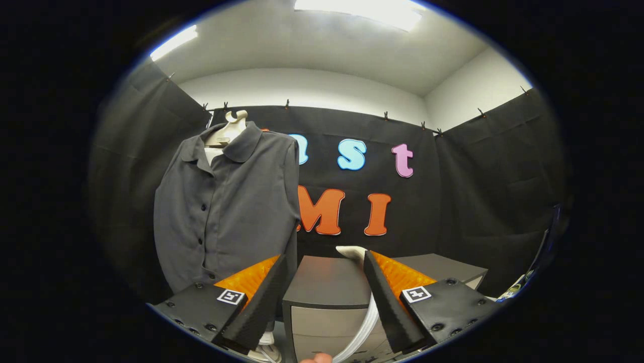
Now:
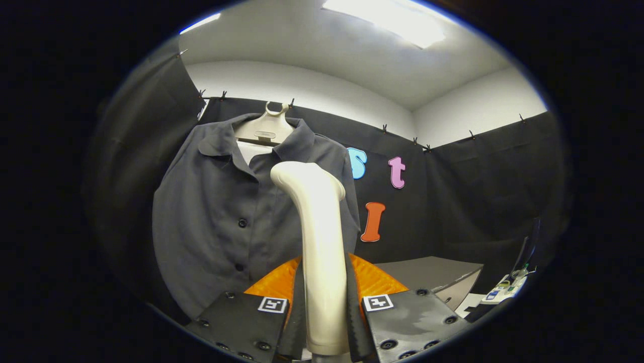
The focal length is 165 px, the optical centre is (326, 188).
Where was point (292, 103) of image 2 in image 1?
[287, 104]
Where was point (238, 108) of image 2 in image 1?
hidden
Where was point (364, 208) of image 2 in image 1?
[365, 200]
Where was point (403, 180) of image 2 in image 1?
[411, 168]
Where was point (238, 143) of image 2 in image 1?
[206, 149]
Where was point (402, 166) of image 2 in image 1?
[409, 153]
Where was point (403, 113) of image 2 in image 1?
[413, 99]
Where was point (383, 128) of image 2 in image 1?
[384, 116]
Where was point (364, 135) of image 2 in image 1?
[363, 126]
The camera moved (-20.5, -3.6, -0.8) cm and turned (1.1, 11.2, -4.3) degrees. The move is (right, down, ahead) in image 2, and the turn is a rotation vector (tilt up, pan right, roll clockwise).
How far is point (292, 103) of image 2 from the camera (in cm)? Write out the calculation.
In image 1: (287, 104)
Lens distortion: too large to triangulate
Estimated depth ≈ 105.1 cm
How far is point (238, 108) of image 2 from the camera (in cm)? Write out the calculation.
In image 1: hidden, so can't triangulate
Estimated depth ≈ 95.4 cm
